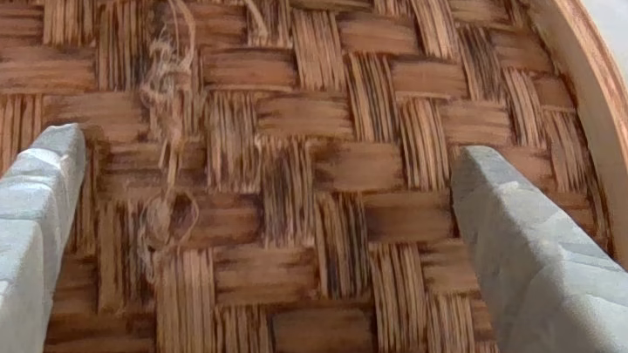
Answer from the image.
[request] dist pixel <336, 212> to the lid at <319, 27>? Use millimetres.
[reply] Around 51 mm.
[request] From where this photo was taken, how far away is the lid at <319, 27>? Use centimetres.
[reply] Roughly 15.3 cm.
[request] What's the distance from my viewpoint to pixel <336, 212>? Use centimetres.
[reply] I'd say 13.9 cm.
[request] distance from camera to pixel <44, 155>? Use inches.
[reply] It's roughly 4.2 in from the lens.
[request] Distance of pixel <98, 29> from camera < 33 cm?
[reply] Yes
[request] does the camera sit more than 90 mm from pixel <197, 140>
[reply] Yes
